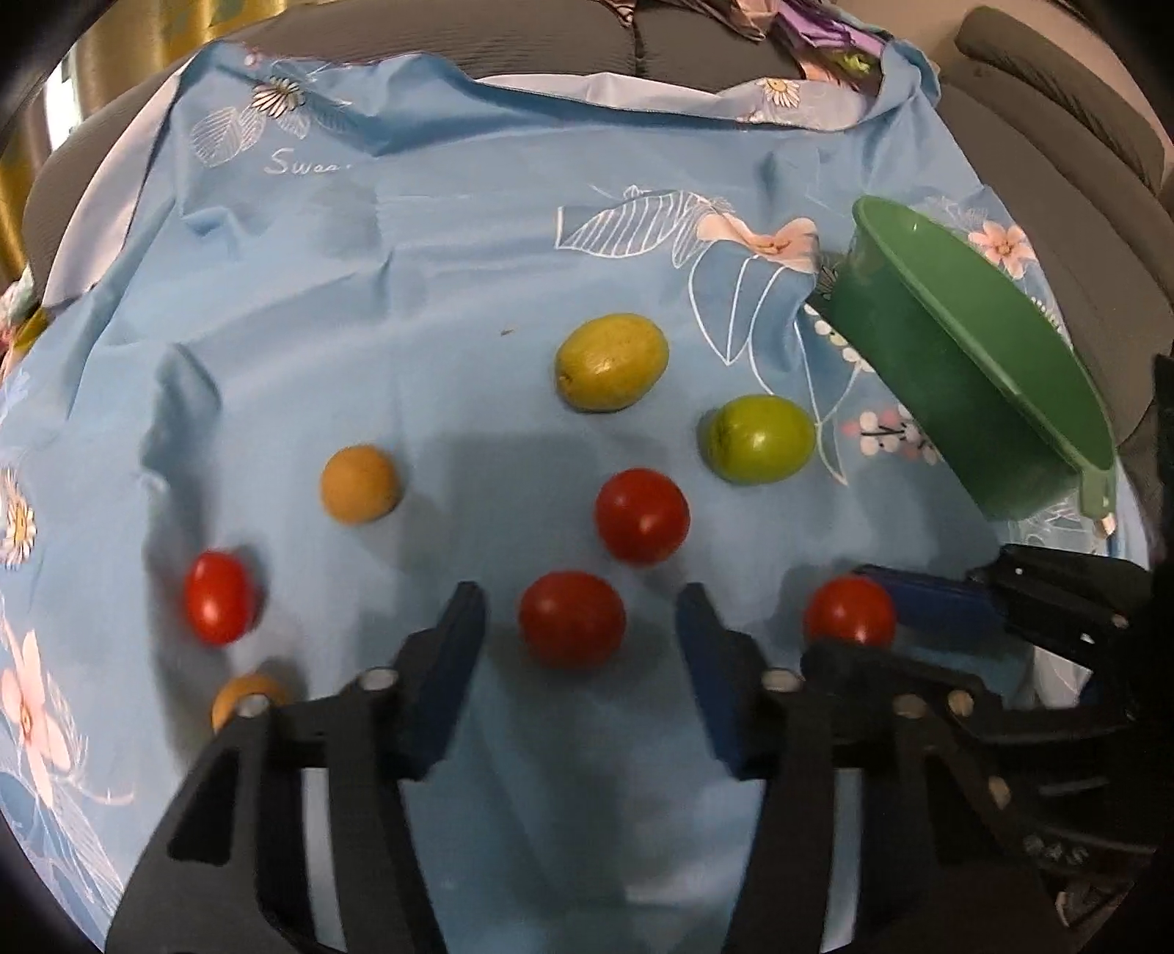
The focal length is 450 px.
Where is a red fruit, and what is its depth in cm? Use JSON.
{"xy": [572, 621], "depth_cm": 11.0}
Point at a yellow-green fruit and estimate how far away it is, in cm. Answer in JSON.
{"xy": [613, 359], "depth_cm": 15.2}
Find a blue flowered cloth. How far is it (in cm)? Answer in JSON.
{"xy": [373, 253], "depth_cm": 16.6}
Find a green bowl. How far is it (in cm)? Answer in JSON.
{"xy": [963, 349], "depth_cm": 11.4}
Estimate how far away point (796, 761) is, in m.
0.06
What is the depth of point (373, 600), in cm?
12.5
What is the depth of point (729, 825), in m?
0.10
